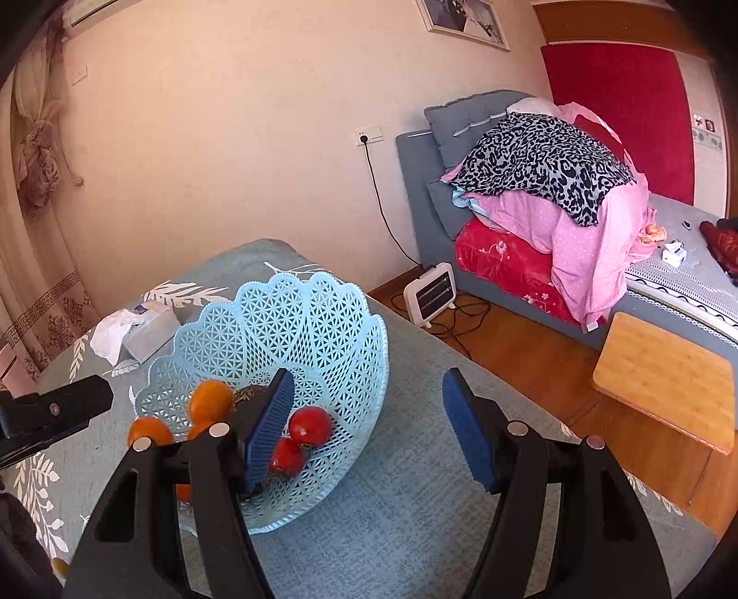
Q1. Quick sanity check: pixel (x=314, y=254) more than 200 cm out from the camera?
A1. no

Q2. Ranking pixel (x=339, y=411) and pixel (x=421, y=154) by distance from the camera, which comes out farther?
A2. pixel (x=421, y=154)

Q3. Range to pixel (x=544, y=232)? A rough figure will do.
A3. 93 cm

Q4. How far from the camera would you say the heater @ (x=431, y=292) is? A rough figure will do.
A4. 134 cm

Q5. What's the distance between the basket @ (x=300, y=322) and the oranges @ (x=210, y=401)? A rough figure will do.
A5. 10 cm

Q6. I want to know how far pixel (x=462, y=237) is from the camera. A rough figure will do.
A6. 134 cm

